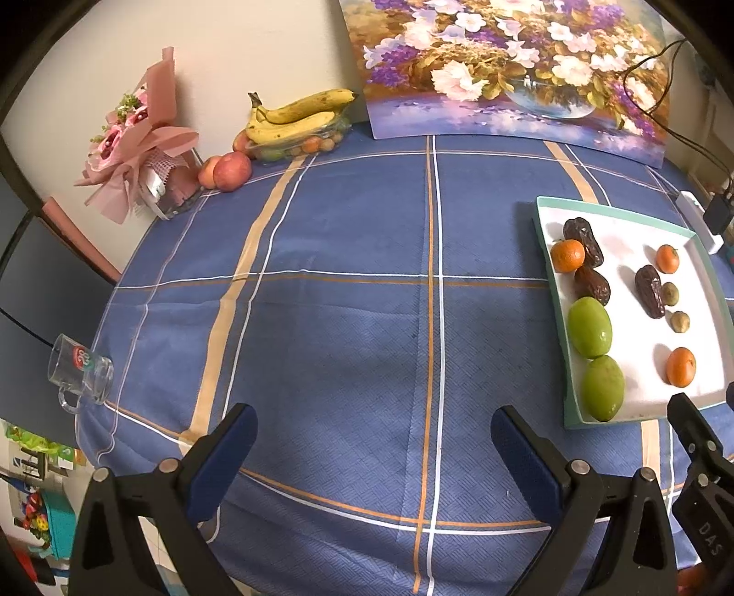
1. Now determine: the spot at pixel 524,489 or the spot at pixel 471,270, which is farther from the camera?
Farther: the spot at pixel 471,270
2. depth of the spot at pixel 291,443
Its depth is about 8.4 inches.
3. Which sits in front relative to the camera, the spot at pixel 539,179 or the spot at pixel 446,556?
The nearer one is the spot at pixel 446,556.
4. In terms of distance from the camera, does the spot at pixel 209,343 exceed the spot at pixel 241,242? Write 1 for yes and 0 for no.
0
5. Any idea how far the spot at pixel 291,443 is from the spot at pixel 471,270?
Around 8.8 inches.
